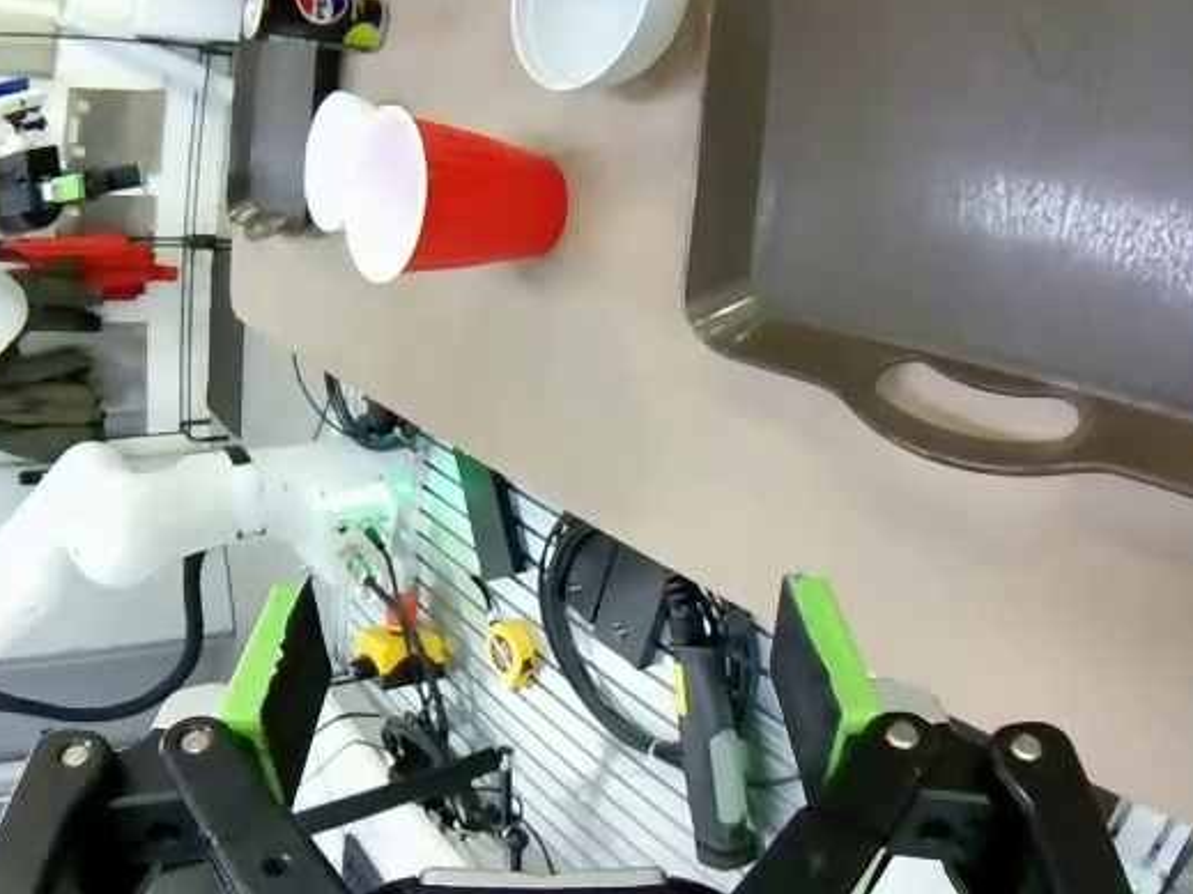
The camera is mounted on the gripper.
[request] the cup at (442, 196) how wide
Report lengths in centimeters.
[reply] I'd estimate 7.9 cm.
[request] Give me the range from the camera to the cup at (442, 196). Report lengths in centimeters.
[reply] Estimated at 42.0 cm.
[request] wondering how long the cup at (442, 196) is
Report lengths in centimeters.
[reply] I'd say 12.7 cm.
